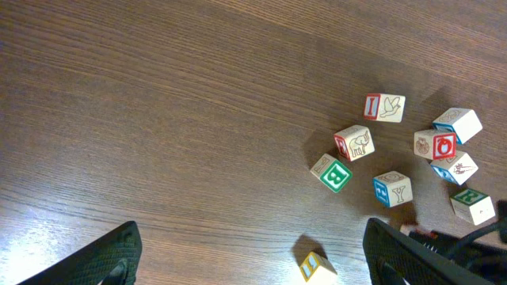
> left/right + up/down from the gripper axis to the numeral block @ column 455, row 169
Aligning the claw with the numeral block @ column 455, row 169 in the gripper frame takes 24.4 centimeters to the right and 9.2 centimeters down.
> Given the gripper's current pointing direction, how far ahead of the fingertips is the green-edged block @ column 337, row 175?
That'd be 17.5 centimeters.
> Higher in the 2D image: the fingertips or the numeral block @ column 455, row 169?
In the 2D image, the numeral block @ column 455, row 169 appears higher than the fingertips.
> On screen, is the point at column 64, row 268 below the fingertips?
Yes.
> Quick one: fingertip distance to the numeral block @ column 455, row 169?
The numeral block @ column 455, row 169 is 32.5 centimeters away.
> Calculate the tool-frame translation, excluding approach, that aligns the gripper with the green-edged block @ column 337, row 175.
The gripper should go 9.3 centimeters to the right and 8.9 centimeters down.
